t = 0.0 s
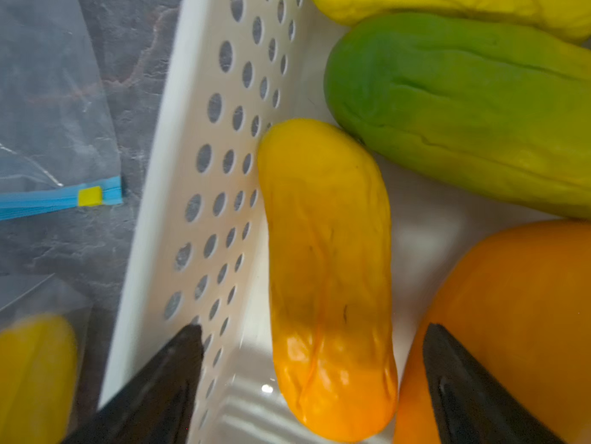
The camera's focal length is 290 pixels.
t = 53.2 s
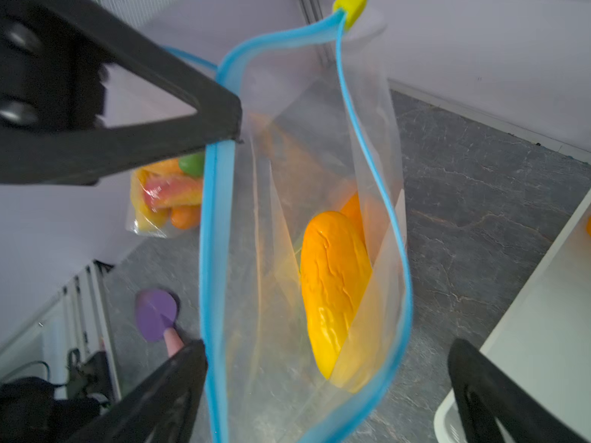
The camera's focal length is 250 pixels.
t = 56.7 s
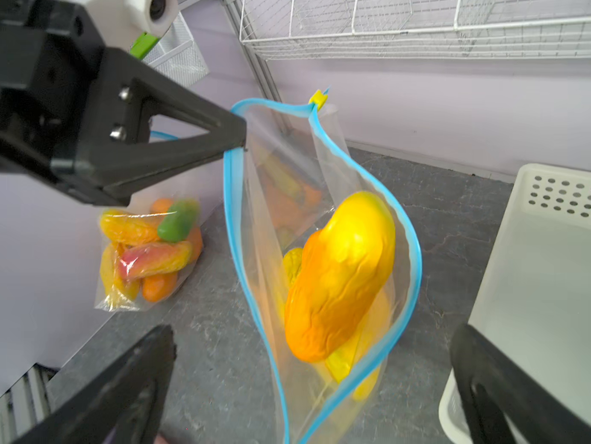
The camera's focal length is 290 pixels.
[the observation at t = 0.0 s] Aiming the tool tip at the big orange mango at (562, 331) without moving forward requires 3 inches right and 1 inch up.
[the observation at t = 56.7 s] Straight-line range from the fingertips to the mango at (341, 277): 3 inches.
